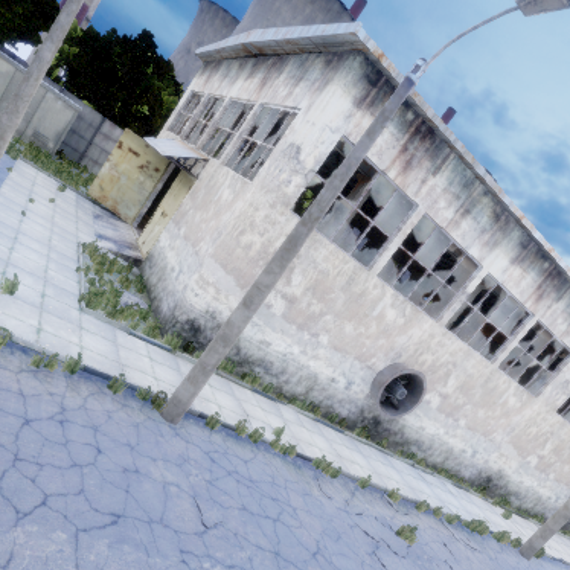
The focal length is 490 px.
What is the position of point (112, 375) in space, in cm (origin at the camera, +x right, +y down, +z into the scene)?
(-382, 202, 1043)

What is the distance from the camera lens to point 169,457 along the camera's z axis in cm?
929

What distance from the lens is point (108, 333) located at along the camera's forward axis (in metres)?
12.7

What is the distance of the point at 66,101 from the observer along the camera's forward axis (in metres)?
28.3

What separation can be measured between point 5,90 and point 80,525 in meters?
27.9

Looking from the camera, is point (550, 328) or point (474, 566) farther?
point (550, 328)

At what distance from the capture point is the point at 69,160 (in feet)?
101

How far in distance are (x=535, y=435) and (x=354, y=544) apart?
669 inches

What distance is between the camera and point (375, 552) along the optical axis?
434 inches

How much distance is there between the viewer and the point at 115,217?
26.5 metres

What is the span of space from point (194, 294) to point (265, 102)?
25.5ft

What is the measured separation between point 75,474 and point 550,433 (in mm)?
24353

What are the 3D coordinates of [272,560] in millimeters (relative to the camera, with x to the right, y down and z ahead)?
(-242, 5020, 8450)

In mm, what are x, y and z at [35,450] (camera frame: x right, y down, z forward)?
(-3837, 2555, 7141)

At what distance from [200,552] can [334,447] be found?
924 cm

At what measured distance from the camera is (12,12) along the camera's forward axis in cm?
2483

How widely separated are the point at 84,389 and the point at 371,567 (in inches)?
291

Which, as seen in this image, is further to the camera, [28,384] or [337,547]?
[337,547]

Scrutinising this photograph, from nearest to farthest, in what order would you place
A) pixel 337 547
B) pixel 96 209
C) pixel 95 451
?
pixel 95 451 < pixel 337 547 < pixel 96 209

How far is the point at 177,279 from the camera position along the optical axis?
16206 mm

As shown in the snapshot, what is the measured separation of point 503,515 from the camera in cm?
2269

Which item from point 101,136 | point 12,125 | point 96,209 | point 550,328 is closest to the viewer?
point 12,125
